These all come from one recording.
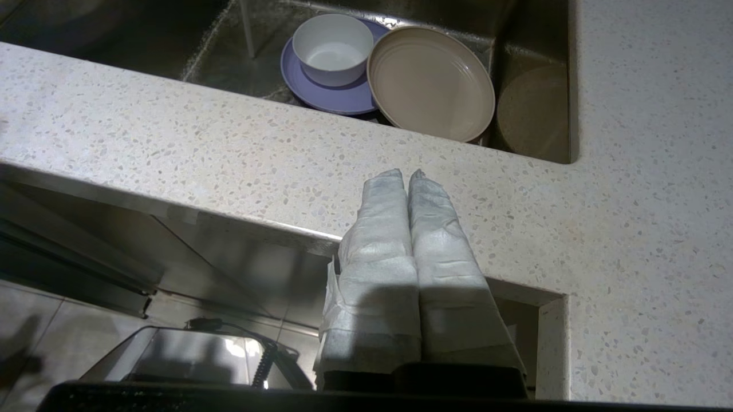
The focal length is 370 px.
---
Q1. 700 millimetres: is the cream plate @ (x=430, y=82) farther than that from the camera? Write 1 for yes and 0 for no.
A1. 0

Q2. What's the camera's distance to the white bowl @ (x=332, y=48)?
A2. About 554 millimetres.

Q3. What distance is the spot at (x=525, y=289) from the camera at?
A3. Roughly 234 millimetres from the viewpoint.

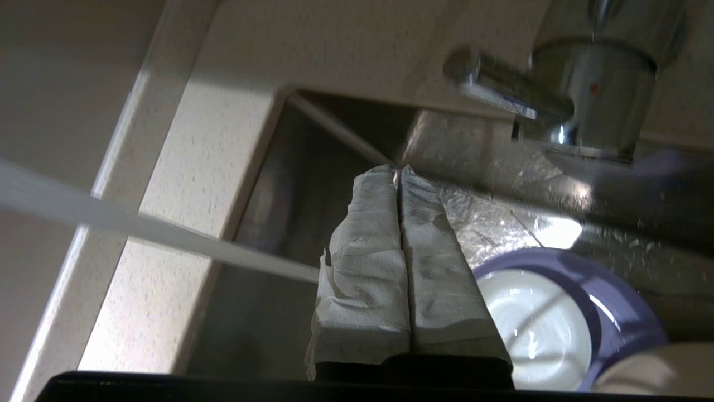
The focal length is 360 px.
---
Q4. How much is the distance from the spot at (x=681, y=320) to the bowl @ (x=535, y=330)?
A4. Around 115 millimetres, point to point.

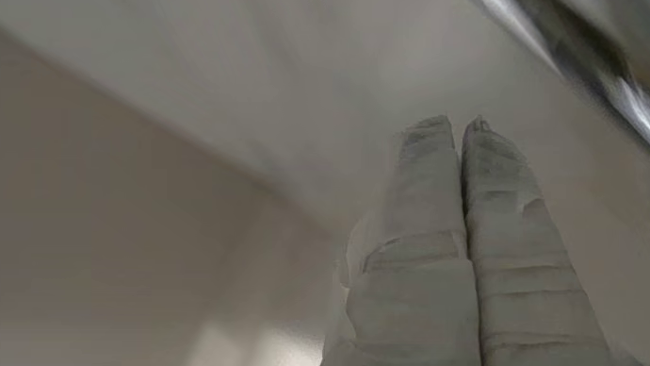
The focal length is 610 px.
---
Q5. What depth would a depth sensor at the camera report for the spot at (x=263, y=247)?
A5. Estimated at 519 millimetres.

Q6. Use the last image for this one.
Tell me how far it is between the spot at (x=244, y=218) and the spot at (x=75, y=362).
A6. Approximately 159 millimetres.

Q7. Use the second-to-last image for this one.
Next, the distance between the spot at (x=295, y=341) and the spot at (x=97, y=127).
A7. Straight line: 313 millimetres.

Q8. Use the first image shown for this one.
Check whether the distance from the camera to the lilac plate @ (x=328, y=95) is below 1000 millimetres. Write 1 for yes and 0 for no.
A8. 1

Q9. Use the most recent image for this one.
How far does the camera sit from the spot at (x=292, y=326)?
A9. Looks like 512 millimetres.

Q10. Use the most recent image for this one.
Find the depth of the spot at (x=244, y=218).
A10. The spot at (x=244, y=218) sits about 514 millimetres away.

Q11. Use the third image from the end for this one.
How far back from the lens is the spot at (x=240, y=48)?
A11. Approximately 575 millimetres.

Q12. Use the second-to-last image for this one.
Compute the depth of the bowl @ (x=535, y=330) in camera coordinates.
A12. 330 millimetres from the camera.

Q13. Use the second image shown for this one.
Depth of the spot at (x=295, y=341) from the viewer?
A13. The depth is 423 millimetres.

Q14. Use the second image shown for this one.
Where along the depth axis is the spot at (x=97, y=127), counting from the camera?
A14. The spot at (x=97, y=127) sits about 365 millimetres away.

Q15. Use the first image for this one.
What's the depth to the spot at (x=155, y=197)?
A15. That's 240 millimetres.

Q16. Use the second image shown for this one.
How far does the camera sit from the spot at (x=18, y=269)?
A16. Roughly 349 millimetres from the viewpoint.

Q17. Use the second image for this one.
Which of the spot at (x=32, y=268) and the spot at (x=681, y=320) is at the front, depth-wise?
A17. The nearer one is the spot at (x=681, y=320).

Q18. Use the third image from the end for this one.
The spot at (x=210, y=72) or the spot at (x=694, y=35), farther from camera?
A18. The spot at (x=210, y=72) is the more distant one.

